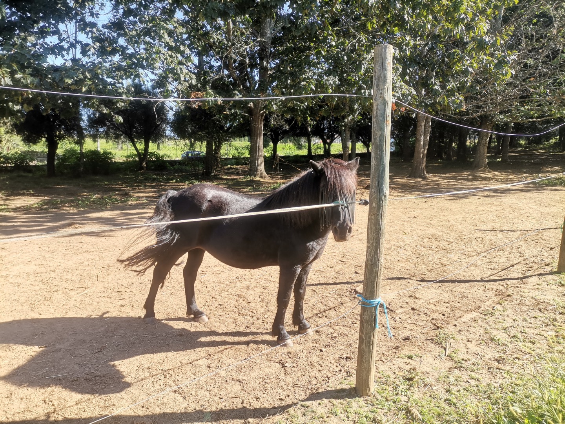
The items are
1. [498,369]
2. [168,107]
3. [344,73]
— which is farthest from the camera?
[168,107]

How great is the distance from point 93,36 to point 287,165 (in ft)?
65.1

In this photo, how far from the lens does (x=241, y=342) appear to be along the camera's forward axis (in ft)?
12.7

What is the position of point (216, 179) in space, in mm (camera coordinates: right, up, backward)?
(-3725, 1846, -20250)

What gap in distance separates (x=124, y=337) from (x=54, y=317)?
44.8 inches

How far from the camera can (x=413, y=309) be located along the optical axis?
4500mm

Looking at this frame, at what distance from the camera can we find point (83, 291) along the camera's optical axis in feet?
17.0

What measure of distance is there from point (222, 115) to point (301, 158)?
16.9m

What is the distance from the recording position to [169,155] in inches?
1268

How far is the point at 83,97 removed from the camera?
1090 centimetres

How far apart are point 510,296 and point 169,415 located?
4343mm

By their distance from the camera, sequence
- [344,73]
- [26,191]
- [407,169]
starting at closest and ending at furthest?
[344,73], [26,191], [407,169]

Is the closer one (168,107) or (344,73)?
(344,73)

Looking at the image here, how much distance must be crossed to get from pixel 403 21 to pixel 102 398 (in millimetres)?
11537

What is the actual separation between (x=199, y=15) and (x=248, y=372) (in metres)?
8.90

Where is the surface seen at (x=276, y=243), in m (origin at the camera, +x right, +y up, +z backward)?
(-0.06, -0.33, -3.73)

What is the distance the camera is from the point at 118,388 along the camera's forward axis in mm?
3096

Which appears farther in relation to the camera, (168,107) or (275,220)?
(168,107)

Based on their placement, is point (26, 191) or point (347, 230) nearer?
point (347, 230)

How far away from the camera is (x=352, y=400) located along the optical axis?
2.88 meters

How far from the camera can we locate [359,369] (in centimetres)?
293

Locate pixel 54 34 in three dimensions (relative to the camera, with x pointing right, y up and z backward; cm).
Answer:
(-594, 462, -937)

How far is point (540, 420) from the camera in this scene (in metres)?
2.27
